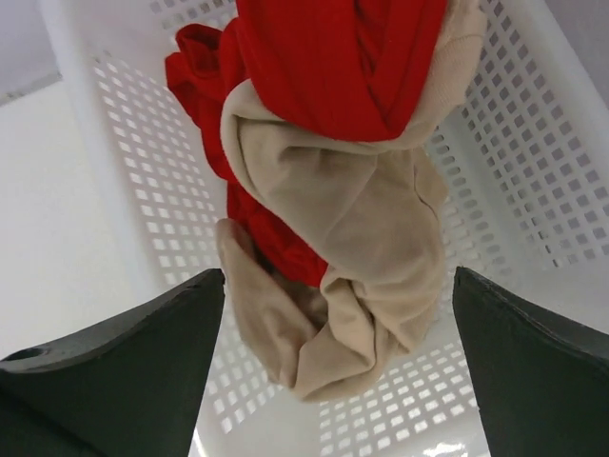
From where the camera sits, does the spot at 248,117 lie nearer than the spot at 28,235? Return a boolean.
True
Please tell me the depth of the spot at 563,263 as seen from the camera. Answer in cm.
Approx. 25cm.
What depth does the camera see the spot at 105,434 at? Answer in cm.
Approx. 8cm.
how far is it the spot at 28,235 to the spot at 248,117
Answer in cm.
Approx. 27cm.
